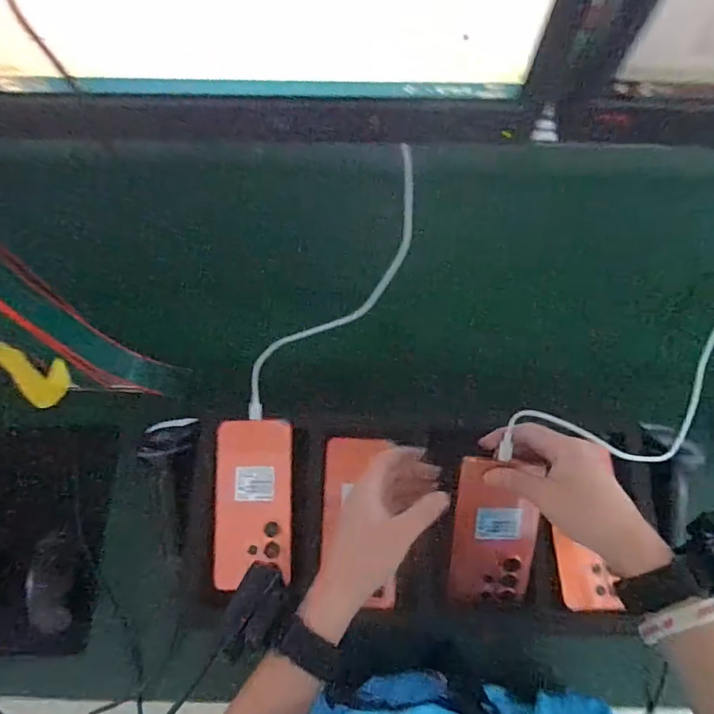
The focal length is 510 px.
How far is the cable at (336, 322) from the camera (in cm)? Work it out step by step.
Opposite edges: (413, 174), (248, 419)
Actual size across the view ≈ 28.6 cm
Size in the image = √((413 - 248)² + (419 - 174)²) = 295 px
Depth = focal length · actual size / size in the image = 510 · 28.6 / 295 = 49.4 cm
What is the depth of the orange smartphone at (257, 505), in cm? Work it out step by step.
Opposite edges: (235, 420), (234, 591)
Actual size across the view ≈ 17.7 cm
Size in the image = √((235 - 234)² + (591 - 420)²) = 171 px
Depth = focal length · actual size / size in the image = 510 · 17.7 / 171 = 52.8 cm
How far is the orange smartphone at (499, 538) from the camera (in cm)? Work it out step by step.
Opposite edges: (494, 459), (478, 602)
Actual size across the view ≈ 13.6 cm
Size in the image = √((494 - 478)² + (602 - 459)²) = 144 px
Depth = focal length · actual size / size in the image = 510 · 13.6 / 144 = 48.2 cm
